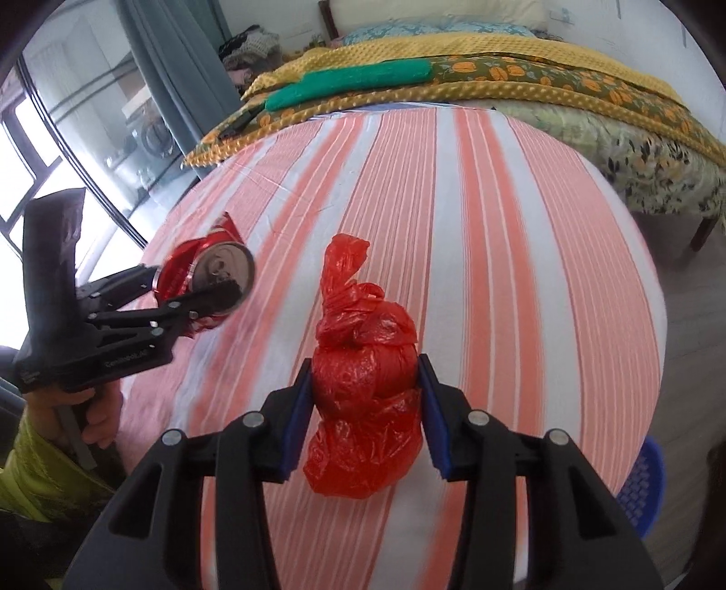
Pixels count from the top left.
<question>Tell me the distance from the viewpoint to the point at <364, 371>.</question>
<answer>10.5cm.</answer>
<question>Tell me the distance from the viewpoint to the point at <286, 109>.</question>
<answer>45.7cm.</answer>
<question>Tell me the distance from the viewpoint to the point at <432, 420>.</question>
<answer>8.8cm.</answer>
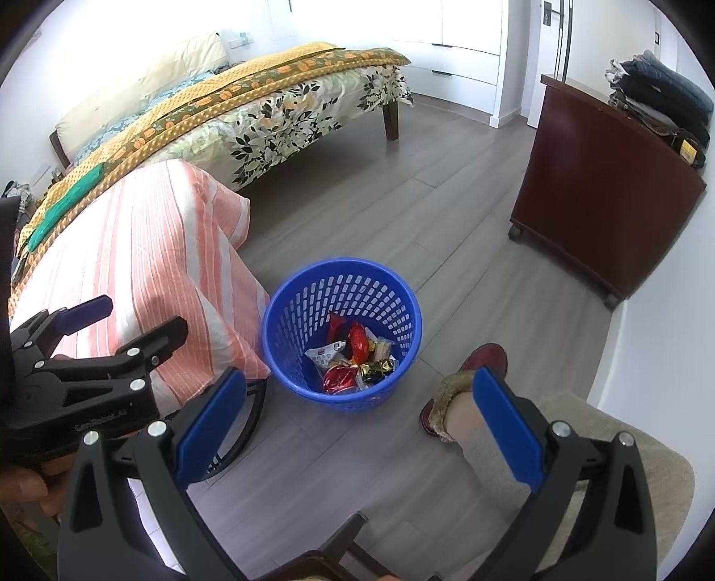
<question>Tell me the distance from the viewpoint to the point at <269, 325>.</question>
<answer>44.2cm.</answer>
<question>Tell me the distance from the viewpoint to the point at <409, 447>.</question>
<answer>53.2cm.</answer>
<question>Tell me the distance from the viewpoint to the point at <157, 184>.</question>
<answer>36.2cm.</answer>
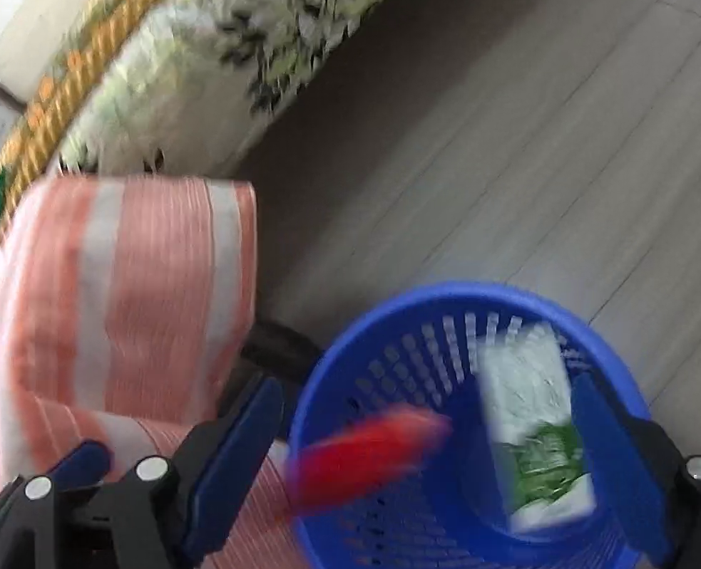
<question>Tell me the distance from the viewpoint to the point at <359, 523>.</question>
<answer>32.7cm.</answer>
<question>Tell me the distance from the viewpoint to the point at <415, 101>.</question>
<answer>73.4cm.</answer>
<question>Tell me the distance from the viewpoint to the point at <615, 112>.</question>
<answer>49.2cm.</answer>
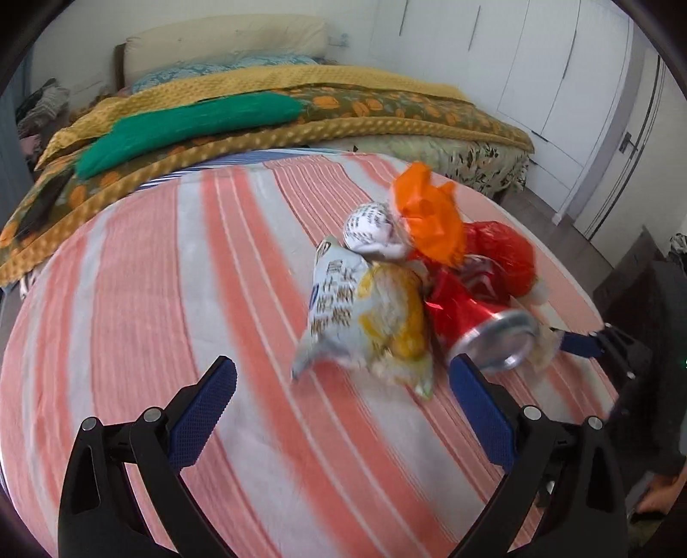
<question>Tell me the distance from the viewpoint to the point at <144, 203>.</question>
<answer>21.6cm.</answer>
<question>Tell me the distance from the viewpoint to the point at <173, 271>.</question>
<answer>17.1cm.</answer>
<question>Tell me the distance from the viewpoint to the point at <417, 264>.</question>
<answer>14.1cm.</answer>
